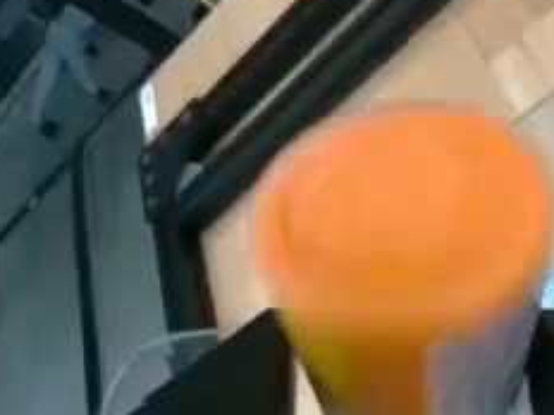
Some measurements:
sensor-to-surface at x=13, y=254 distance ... 110.9 inches.
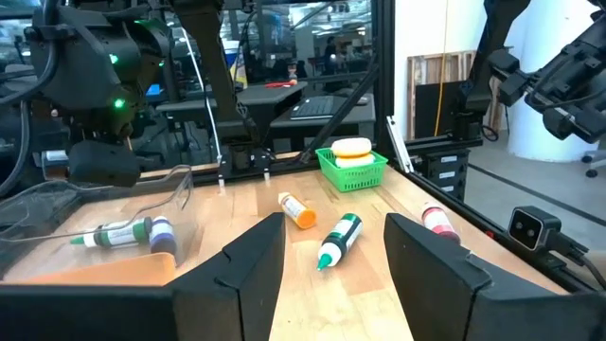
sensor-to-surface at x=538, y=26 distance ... 102.0 inches.
